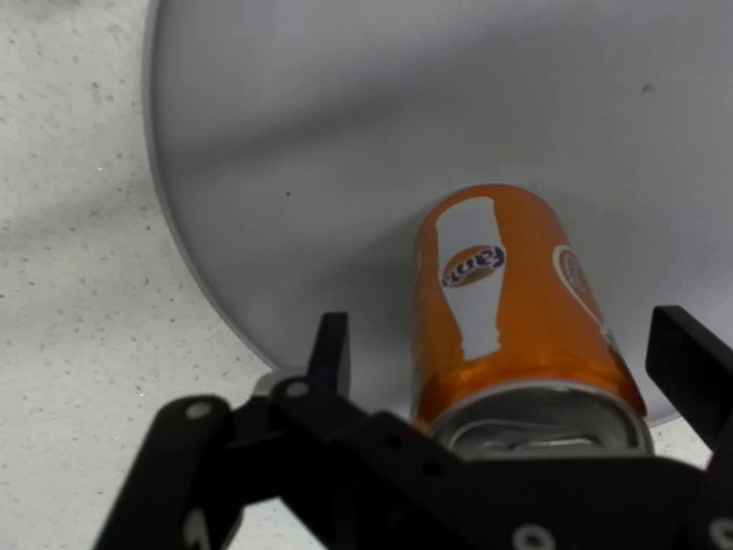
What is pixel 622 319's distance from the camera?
22.6 cm

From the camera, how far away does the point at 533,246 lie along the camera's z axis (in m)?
0.162

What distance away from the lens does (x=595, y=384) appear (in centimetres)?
12.3

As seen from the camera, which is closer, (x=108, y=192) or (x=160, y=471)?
(x=160, y=471)

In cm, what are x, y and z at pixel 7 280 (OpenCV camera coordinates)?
(-15.2, 0.2, 24.4)

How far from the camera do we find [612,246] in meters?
0.211

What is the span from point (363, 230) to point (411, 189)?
0.082ft

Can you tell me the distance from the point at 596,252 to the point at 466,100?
3.12 inches

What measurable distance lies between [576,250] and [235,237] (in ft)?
0.434

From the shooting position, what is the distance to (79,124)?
0.678 feet

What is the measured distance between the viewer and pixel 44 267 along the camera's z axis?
0.240 m

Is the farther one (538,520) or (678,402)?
(678,402)

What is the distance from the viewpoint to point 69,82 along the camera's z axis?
0.199 meters

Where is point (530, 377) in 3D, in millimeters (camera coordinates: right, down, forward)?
(37, 23, 123)

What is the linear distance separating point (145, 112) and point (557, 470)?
0.165 metres

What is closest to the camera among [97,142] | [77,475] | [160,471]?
[160,471]

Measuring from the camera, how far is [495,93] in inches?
7.35

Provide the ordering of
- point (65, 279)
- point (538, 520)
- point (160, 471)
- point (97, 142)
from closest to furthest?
1. point (538, 520)
2. point (160, 471)
3. point (97, 142)
4. point (65, 279)

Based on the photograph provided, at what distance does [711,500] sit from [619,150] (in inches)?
5.85

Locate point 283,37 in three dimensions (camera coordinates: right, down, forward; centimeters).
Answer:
(-2.7, -7.7, 18.2)

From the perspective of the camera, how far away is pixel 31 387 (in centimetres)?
27.5

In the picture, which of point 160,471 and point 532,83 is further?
point 532,83

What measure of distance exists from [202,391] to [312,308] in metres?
0.077
